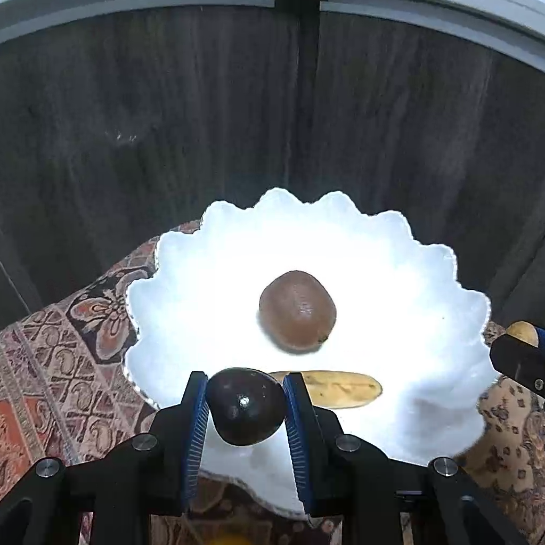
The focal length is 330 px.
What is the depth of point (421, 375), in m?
0.239
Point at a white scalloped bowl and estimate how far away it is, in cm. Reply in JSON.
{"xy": [195, 255], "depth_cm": 28.2}
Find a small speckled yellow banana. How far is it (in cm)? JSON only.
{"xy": [334, 389], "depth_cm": 21.2}
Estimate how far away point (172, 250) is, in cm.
26.8
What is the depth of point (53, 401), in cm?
23.1
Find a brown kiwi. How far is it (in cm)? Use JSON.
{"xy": [297, 316], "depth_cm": 24.0}
